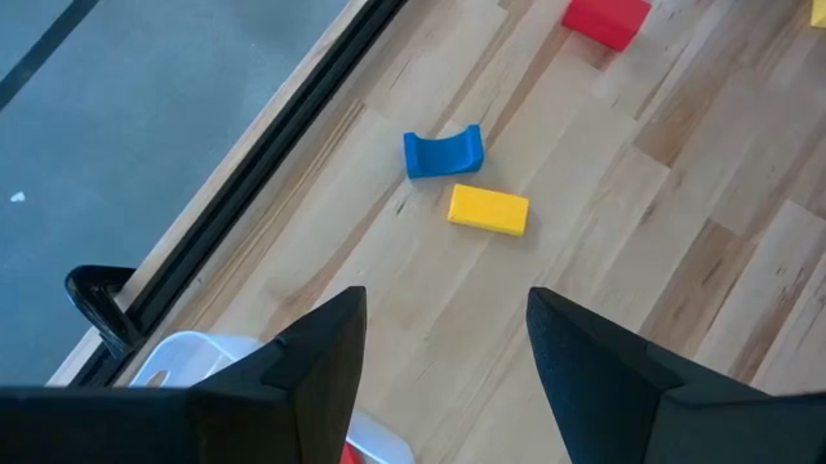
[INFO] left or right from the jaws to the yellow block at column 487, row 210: right
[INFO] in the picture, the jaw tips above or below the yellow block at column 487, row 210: below
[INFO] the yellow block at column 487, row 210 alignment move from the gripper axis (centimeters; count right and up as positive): (4.6, -4.0)
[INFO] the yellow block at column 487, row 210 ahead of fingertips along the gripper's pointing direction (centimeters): 22.4
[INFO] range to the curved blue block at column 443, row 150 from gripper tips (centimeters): 25.5
